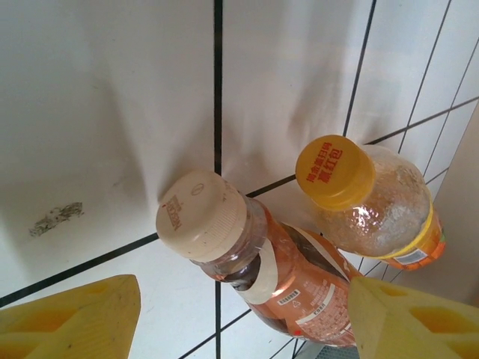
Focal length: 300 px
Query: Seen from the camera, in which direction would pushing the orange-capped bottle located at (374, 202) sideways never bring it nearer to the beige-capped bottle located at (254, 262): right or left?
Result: Right.
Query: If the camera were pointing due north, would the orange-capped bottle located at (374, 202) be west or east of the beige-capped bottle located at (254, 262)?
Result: East.
